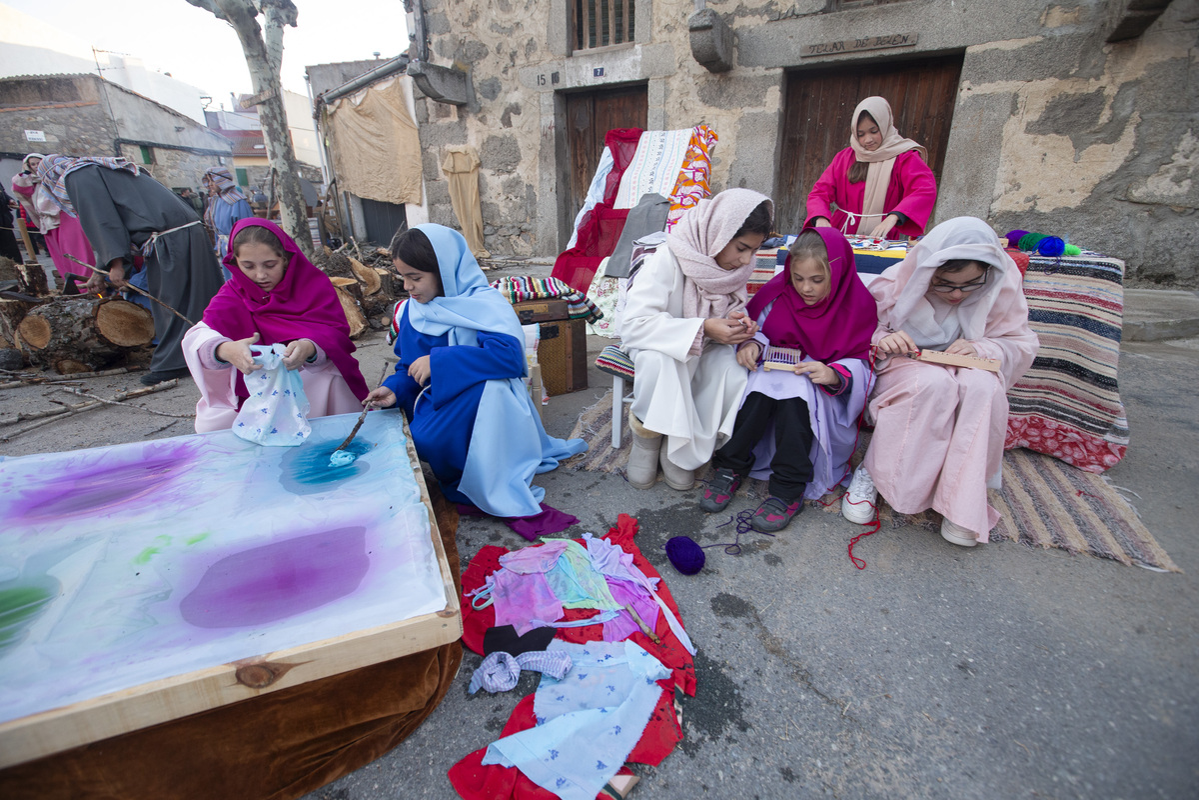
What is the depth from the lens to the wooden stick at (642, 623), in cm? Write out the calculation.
Edge pixels: (625, 604), (658, 644)
Physical size parallel to the image plane ≈ 16.4 cm
Size in pixels = sqrt((658 - 625)^2 + (644 - 604)^2) = 52 px
Focal length ≈ 530 px
Depth = focal length * physical size / size in pixels = 530 * 16.4 / 52 = 167.2 cm
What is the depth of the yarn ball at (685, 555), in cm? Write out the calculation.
Edge pixels: (666, 554), (705, 554)
Physical size parallel to the image plane ≈ 14.2 cm
Size in pixels = 705 - 666 = 39 px
Depth = focal length * physical size / size in pixels = 530 * 14.2 / 39 = 193.0 cm
